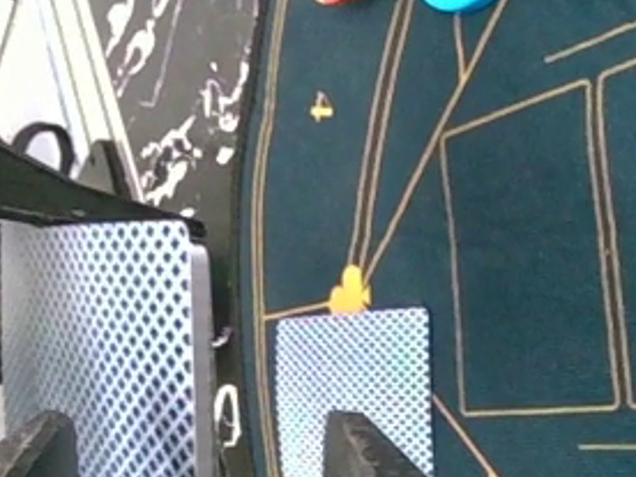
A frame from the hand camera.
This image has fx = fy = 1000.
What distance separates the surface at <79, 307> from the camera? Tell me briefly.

The distance between the lens and the surface at <79, 307> is 7.6 in.

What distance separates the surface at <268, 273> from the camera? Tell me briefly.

The distance between the lens and the surface at <268, 273> is 16.2 in.

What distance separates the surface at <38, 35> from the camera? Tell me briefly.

The distance between the lens and the surface at <38, 35> is 27.5 in.

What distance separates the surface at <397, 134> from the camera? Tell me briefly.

The distance between the lens and the surface at <397, 134> is 13.6 in.

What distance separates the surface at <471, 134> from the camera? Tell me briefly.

The distance between the lens and the surface at <471, 134> is 12.4 in.

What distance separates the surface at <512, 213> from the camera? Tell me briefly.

The distance between the lens and the surface at <512, 213> is 11.7 in.

